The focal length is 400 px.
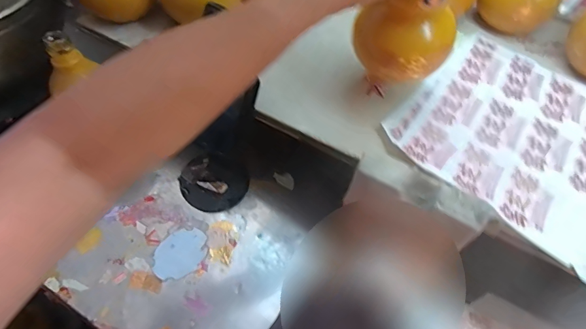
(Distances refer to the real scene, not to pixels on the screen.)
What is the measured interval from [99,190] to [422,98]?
367 mm

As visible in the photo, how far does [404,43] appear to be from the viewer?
0.391 metres

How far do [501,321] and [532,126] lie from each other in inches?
9.08

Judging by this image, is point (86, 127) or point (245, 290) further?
point (245, 290)

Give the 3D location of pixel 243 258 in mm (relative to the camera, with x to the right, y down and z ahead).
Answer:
(-60, 116, 485)

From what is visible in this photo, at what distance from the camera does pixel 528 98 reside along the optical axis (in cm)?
47.9

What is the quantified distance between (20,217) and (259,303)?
0.292 m

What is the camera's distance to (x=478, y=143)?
1.437 feet

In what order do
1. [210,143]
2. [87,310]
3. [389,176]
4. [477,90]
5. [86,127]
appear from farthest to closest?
[210,143]
[477,90]
[87,310]
[389,176]
[86,127]

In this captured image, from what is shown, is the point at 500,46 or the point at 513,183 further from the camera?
the point at 500,46

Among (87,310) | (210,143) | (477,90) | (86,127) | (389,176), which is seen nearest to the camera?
(86,127)

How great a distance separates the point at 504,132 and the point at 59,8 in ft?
1.872

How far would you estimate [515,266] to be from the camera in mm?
477

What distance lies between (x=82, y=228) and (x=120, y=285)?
21.9 cm

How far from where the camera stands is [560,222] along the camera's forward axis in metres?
0.387

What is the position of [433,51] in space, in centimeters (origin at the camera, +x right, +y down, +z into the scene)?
(14.0, -11.3, 39.3)

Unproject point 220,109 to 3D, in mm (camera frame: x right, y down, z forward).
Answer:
(-57, -43, 308)

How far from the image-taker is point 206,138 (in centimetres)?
55.8

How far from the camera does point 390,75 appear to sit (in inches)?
15.92

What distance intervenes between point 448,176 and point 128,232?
0.374 metres

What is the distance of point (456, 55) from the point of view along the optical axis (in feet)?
1.684

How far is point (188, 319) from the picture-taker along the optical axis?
0.439 metres

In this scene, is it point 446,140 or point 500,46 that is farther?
point 500,46
